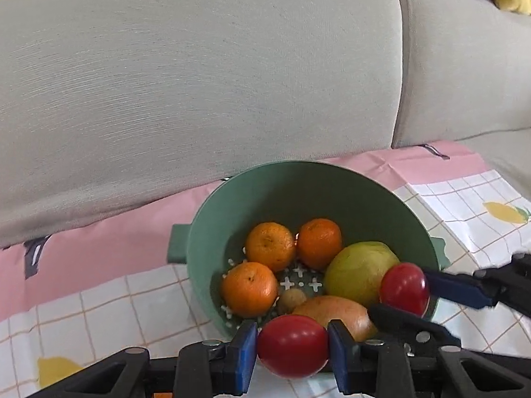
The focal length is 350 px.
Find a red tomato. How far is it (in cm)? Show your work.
Pixel: (293, 343)
Edge pixels: (292, 314), (292, 378)
Span in pixels = 378 - 314 = 64 px
Real span ≈ 2.7 cm
Depth = focal length × real span / span in pixels = 350 × 2.7 / 64 = 14.8 cm
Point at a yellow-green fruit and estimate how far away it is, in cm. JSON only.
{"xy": [355, 273], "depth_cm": 28.4}
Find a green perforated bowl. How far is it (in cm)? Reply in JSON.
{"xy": [290, 193], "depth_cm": 33.4}
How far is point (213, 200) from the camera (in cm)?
27.6
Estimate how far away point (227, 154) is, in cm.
41.7
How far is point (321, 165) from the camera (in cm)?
32.0
